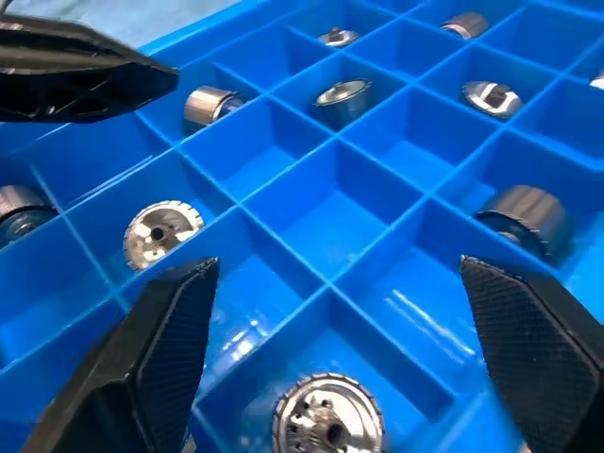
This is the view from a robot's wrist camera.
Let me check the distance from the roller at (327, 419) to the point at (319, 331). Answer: 3.7 cm
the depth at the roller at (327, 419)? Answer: 12.3 cm
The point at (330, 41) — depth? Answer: 24.8 cm
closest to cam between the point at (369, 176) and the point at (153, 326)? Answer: the point at (153, 326)
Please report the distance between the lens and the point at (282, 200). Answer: 17.8 cm
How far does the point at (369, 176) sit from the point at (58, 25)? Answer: 13.2 cm
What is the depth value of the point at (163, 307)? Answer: 7.2 cm
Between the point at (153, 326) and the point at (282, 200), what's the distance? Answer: 11.6 cm
